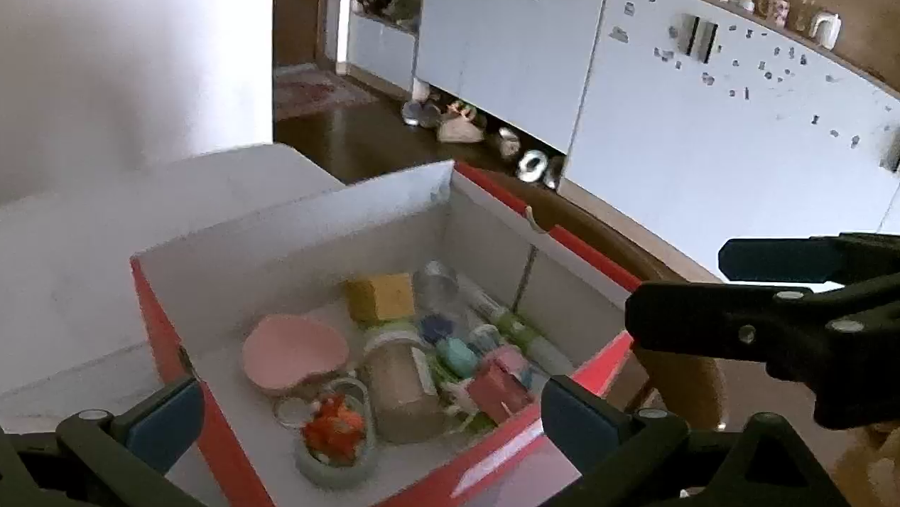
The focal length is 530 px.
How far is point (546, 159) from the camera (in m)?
2.105
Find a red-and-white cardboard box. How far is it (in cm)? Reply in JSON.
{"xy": [207, 284], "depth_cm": 34.9}
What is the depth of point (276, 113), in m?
2.533
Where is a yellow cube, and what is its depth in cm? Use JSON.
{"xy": [381, 297], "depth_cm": 36.0}
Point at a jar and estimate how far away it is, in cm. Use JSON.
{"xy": [397, 358], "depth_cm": 34.3}
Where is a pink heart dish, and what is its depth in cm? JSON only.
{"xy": [286, 352], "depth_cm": 36.2}
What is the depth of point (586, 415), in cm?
10.2
